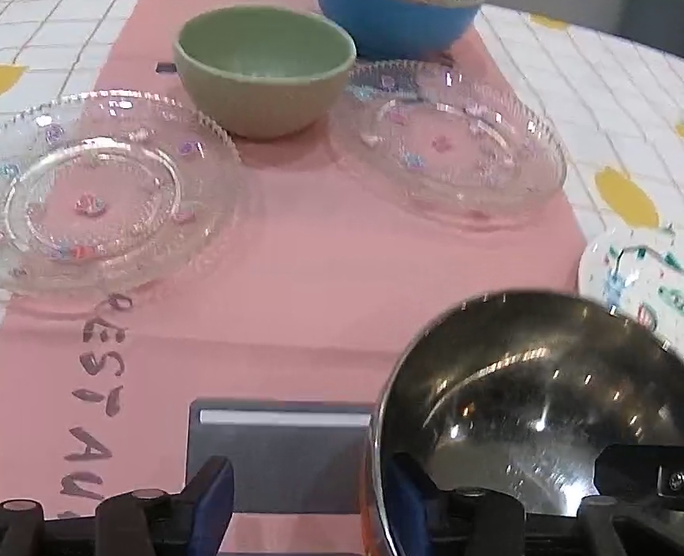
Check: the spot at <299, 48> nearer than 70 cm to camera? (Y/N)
Y
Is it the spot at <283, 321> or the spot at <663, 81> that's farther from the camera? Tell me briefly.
The spot at <663, 81> is farther.
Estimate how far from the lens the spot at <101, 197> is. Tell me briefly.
Approximately 26.6 cm.
